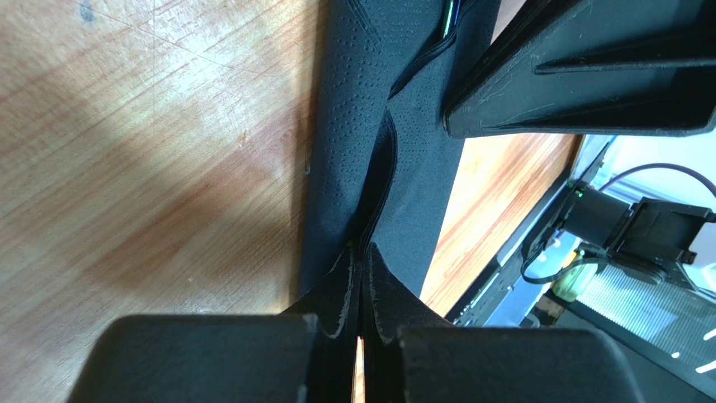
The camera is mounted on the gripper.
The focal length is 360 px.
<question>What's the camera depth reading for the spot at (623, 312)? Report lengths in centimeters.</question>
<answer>386.3</answer>
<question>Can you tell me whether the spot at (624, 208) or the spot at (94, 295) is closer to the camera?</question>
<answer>spot at (94, 295)</answer>
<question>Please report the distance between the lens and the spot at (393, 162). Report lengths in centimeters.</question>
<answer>13.6</answer>
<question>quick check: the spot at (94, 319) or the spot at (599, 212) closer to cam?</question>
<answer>spot at (94, 319)</answer>
